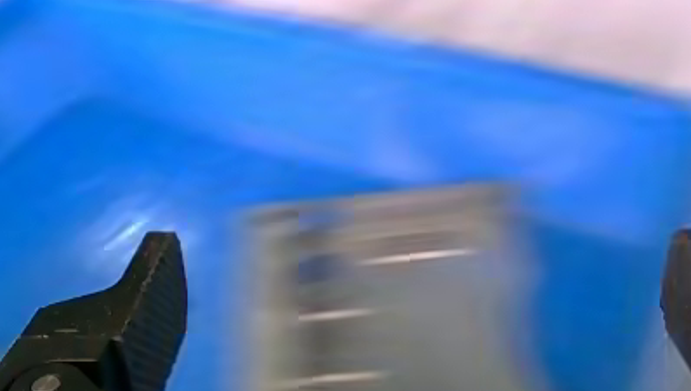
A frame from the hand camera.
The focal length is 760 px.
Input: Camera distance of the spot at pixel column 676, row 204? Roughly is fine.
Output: 0.28 m
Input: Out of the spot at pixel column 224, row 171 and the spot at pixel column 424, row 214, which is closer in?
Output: the spot at pixel column 424, row 214
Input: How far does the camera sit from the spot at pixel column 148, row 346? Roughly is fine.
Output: 0.13 m
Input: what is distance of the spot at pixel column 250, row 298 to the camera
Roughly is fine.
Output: 0.35 m
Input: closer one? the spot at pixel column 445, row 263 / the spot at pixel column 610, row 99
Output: the spot at pixel column 610, row 99
